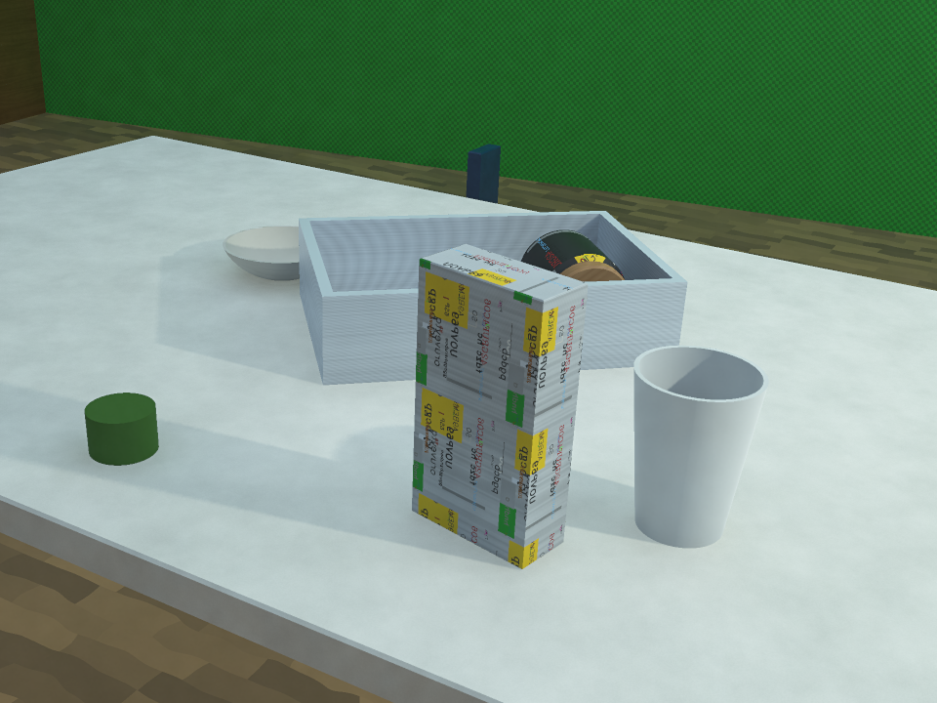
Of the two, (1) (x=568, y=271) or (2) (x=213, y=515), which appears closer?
(2) (x=213, y=515)

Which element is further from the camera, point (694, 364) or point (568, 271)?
point (568, 271)

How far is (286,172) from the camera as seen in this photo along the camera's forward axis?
1.443m

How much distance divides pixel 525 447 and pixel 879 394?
0.412m

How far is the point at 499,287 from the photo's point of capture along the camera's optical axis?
604mm

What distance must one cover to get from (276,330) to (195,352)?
3.14 inches

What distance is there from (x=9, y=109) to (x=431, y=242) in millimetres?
4052

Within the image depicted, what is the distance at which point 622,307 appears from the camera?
0.904 meters

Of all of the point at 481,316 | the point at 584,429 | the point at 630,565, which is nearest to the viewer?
the point at 481,316

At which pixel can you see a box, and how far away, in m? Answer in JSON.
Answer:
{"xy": [496, 399], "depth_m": 0.630}

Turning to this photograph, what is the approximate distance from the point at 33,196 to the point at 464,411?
0.847 m

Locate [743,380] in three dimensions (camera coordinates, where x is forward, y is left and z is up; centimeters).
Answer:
(68.8, -17.1, -1.8)

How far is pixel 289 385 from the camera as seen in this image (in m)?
0.869

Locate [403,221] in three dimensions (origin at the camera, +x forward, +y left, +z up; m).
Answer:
(1.033, 0.061, 0.122)

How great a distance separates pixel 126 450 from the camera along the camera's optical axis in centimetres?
74.1

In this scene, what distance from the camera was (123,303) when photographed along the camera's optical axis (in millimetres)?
1008

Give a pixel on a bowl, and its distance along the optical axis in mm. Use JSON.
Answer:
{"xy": [266, 250], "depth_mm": 1129}

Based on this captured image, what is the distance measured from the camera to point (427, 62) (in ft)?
13.335

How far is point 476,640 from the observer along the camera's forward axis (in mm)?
596
